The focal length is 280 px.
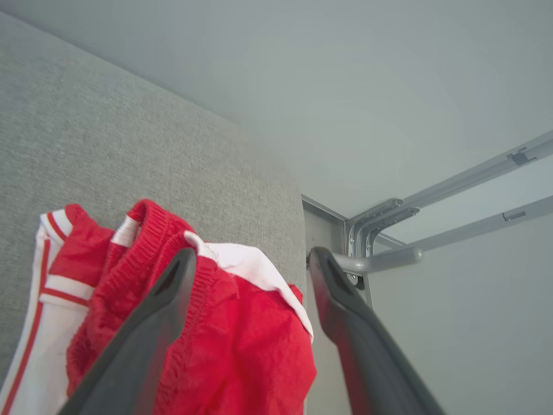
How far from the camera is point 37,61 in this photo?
23.6 centimetres

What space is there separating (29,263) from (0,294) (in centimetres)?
2.4

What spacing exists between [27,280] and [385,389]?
0.667 feet

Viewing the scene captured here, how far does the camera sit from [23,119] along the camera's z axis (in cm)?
20.1

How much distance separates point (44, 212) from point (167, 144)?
12.7cm

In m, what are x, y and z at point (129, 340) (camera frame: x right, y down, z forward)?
(-0.035, 0.032, 0.062)

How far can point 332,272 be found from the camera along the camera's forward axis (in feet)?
0.307

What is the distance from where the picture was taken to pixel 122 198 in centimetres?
22.0

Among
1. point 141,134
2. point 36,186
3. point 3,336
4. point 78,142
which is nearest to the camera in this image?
point 3,336

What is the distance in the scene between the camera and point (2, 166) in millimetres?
177

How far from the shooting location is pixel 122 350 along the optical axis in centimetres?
6.0

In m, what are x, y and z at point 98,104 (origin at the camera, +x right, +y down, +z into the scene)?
(-0.163, -0.095, 0.251)

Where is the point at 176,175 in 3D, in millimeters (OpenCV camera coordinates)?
(-95, -31, 265)

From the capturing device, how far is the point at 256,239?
0.290 meters

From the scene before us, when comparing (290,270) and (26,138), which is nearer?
(26,138)

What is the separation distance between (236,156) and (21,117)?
20.0cm

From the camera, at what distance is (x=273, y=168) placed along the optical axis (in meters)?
0.369

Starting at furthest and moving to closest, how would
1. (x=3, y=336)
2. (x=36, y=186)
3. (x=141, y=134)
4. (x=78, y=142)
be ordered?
1. (x=141, y=134)
2. (x=78, y=142)
3. (x=36, y=186)
4. (x=3, y=336)

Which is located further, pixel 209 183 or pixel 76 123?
pixel 209 183

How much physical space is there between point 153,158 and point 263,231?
5.14 inches

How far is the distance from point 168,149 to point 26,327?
18.5 cm

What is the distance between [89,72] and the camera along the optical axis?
0.265 metres

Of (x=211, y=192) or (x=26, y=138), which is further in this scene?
(x=211, y=192)
